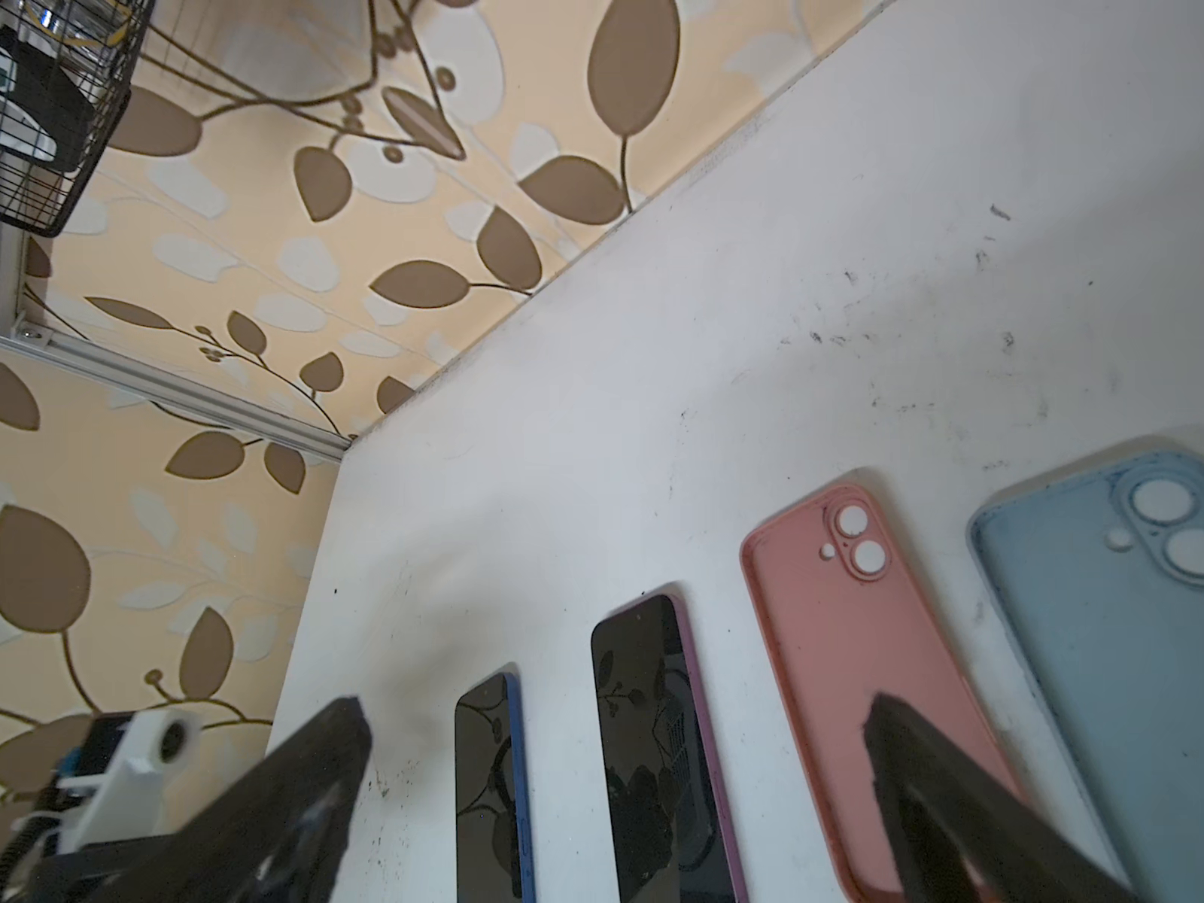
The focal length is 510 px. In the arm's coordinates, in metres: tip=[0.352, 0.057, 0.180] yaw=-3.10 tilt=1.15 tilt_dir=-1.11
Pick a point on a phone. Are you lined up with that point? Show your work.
Phone: at (675, 851)
Going straight down, the gripper lands at: (899, 748)
Error right in the image ≈ -0.112 m
Error up in the image ≈ -0.040 m
Image right, in the arm's axes = (cos(yaw), sin(yaw)) = (cos(-3.10), sin(-3.10)) = (-0.999, -0.042)
Image up, in the arm's axes = (-sin(yaw), cos(yaw)) = (0.042, -0.999)
Move = error right × image right + error up × image up = -0.112 × (-0.999, -0.042) + (-0.040) × (0.042, -0.999) = (0.110, 0.045) m
New position = tip + move = (0.352, 0.057) + (0.110, 0.045) = (0.462, 0.102) m
Distance to move = √(0.110² + 0.045²) = 0.119 m
Lined up (within 0.02 m)? 0.119 ≥ 0.02, so no
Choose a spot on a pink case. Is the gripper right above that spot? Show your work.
Pink case: at (850, 631)
Going straight down, the gripper lands at: (899, 748)
Error right in the image ≈ -0.008 m
Error up in the image ≈ 0.042 m
Image right, in the arm's axes = (cos(yaw), sin(yaw)) = (cos(-3.10), sin(-3.10)) = (-0.999, -0.042)
Image up, in the arm's axes = (-sin(yaw), cos(yaw)) = (0.042, -0.999)
Move = error right × image right + error up × image up = -0.008 × (-0.999, -0.042) + 0.042 × (0.042, -0.999) = (0.010, -0.042) m
New position = tip + move = (0.352, 0.057) + (0.010, -0.042) = (0.362, 0.015) m
Distance to move = √(0.010² + (-0.042)²) = 0.043 m
Lined up (within 0.02 m)? 0.043 ≥ 0.02, so no
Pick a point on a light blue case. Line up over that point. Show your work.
Light blue case: at (1172, 660)
Going straight down, the gripper lands at: (899, 748)
Error right in the image ≈ 0.088 m
Error up in the image ≈ 0.022 m
Image right, in the arm's axes = (cos(yaw), sin(yaw)) = (cos(-3.10), sin(-3.10)) = (-0.999, -0.042)
Image up, in the arm's axes = (-sin(yaw), cos(yaw)) = (0.042, -0.999)
Move = error right × image right + error up × image up = 0.088 × (-0.999, -0.042) + 0.022 × (0.042, -0.999) = (-0.087, -0.026) m
New position = tip + move = (0.352, 0.057) + (-0.087, -0.026) = (0.265, 0.031) m
Distance to move = √((-0.087)² + (-0.026)²) = 0.091 m
Already lined up (within 0.02 m)? 0.091 ≥ 0.02, so no
